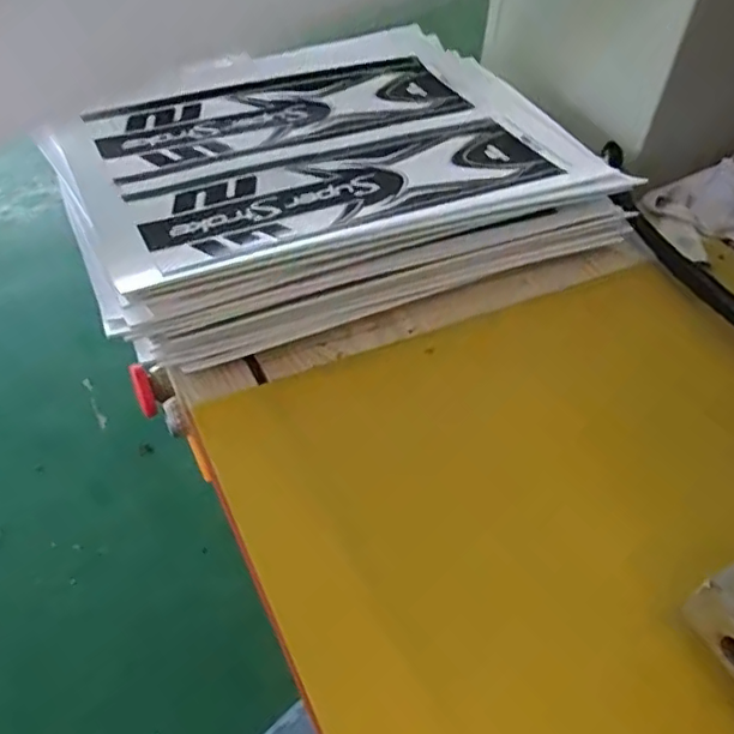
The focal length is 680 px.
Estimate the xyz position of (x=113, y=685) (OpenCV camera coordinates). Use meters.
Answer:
(-0.428, 0.537, 1.152)

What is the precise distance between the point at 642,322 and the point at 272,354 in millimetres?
256

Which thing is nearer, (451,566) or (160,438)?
(451,566)

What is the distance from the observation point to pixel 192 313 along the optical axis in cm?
35.4

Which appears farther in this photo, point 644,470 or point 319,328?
point 644,470

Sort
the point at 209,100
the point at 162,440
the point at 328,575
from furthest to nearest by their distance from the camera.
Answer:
1. the point at 162,440
2. the point at 209,100
3. the point at 328,575

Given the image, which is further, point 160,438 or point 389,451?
point 160,438

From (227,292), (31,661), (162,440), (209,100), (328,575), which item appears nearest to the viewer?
(227,292)

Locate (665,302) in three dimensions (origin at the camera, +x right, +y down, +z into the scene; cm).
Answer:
(20.4, -4.4, 46.6)

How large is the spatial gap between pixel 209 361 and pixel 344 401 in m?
0.085

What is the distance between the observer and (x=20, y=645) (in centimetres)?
112.6

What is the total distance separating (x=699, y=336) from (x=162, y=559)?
1016 mm

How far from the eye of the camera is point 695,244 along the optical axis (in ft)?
1.587

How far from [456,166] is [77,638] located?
106.5 cm

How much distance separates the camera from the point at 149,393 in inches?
19.10

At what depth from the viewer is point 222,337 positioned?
0.369 metres

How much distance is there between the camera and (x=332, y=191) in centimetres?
42.6

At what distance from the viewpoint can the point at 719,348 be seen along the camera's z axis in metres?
0.464

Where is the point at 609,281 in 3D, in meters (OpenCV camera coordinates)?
(0.166, -0.059, 0.466)

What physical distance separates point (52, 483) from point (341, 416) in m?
1.134

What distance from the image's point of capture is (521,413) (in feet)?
1.514

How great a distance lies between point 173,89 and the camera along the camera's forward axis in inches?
18.89

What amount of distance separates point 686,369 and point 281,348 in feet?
0.916
